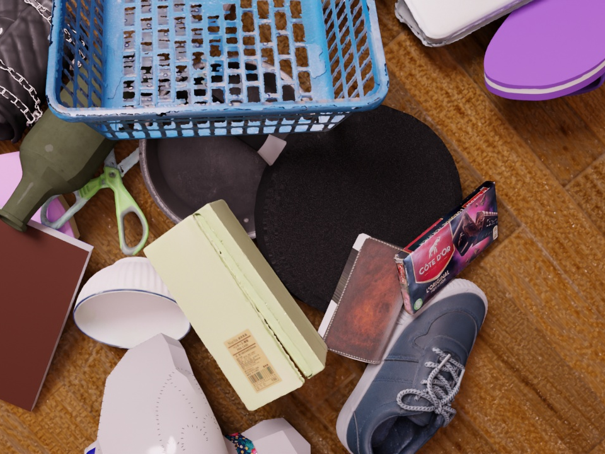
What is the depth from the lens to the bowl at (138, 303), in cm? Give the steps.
Edges: (73, 317), (186, 317)
True size across the line of sight ≈ 11.8 cm
Size in pixels = 186 − 73 = 113 px
Focal length ≈ 580 px
Depth = focal length × true size / size in pixels = 580 × 11.8 / 113 = 60.6 cm
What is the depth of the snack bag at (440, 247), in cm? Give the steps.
Edges: (493, 182), (409, 314)
True size across the line of sight ≈ 16.1 cm
Size in pixels = √((493 − 409)² + (314 − 182)²) = 156 px
Depth = focal length × true size / size in pixels = 580 × 16.1 / 156 = 59.9 cm
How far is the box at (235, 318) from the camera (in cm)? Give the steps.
Edges: (181, 221), (295, 390)
True size across the line of sight ≈ 19.7 cm
Size in pixels = √((295 − 181)² + (390 − 221)²) = 204 px
Depth = focal length × true size / size in pixels = 580 × 19.7 / 204 = 56.0 cm
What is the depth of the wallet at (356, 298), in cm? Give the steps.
Edges: (390, 243), (344, 356)
True size across the line of sight ≈ 12.4 cm
Size in pixels = √((390 − 344)² + (356 − 243)²) = 122 px
Depth = focal length × true size / size in pixels = 580 × 12.4 / 122 = 59.0 cm
